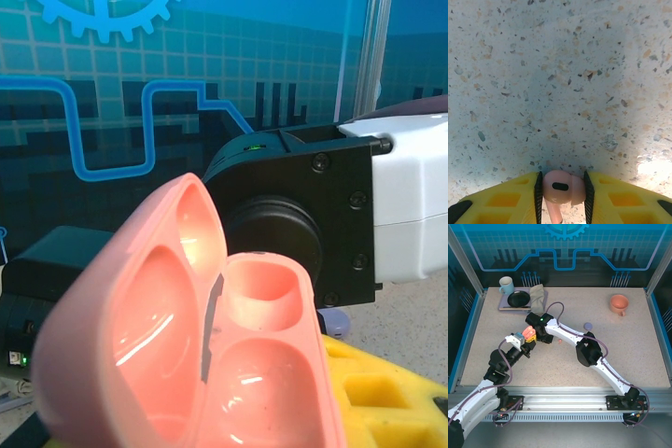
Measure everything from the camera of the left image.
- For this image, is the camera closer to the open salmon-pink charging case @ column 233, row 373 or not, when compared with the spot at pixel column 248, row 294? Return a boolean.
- true
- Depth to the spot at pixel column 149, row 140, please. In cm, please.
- about 62.3 cm
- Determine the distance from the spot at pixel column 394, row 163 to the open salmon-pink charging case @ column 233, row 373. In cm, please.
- about 8.4 cm
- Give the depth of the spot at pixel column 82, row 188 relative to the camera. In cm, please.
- about 58.6 cm
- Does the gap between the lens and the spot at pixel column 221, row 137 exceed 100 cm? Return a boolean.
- false
